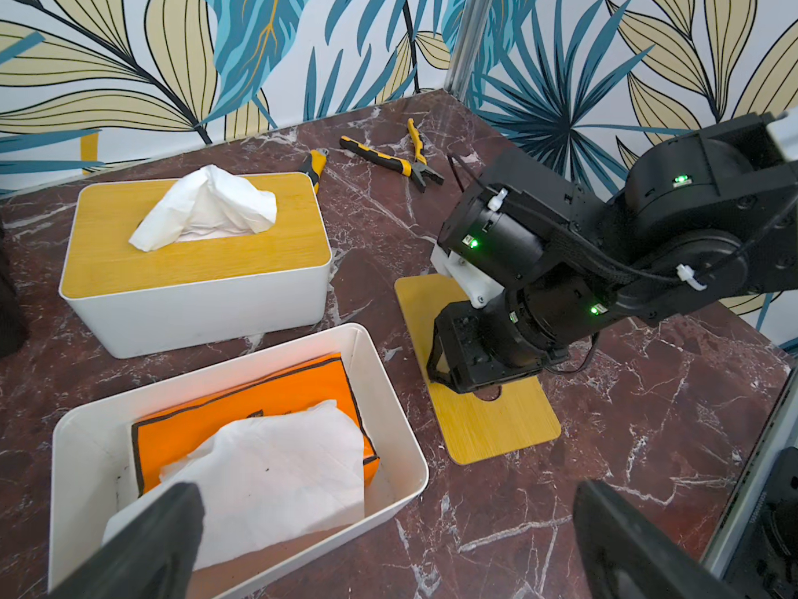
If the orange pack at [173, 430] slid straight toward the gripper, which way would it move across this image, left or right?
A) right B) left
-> A)
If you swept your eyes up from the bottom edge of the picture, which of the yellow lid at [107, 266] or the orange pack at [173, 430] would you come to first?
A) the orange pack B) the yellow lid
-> A)
